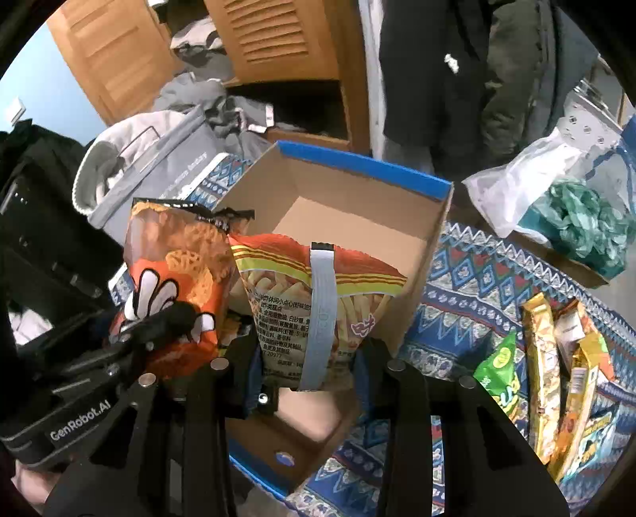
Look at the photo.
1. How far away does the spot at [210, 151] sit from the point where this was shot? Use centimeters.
50.2 centimeters
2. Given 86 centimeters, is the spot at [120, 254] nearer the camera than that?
Yep
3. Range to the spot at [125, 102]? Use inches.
24.9 inches
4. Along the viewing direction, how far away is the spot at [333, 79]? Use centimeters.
50.4 centimeters
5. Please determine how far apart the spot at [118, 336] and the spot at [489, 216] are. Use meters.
0.513 meters
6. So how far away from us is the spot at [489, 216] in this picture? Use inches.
13.9 inches
